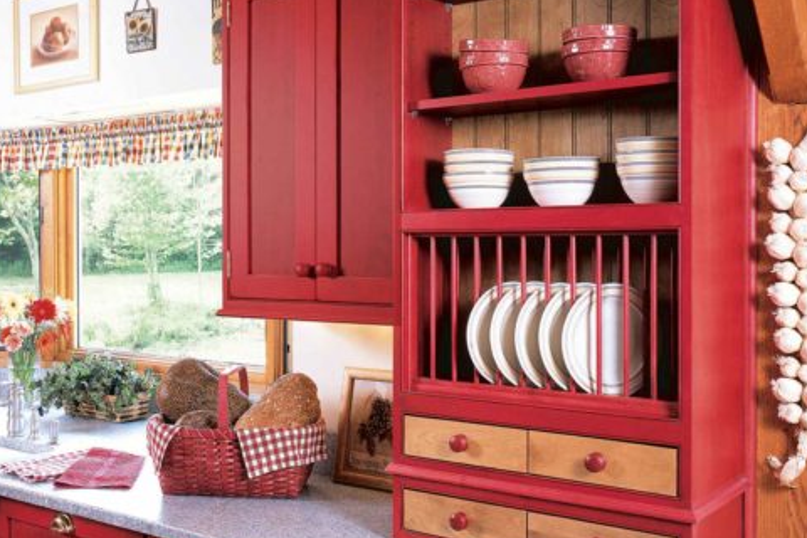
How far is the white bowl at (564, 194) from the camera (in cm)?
194.9
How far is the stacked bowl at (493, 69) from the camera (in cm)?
202.9
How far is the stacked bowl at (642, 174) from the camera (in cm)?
186.7
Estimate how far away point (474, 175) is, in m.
2.070
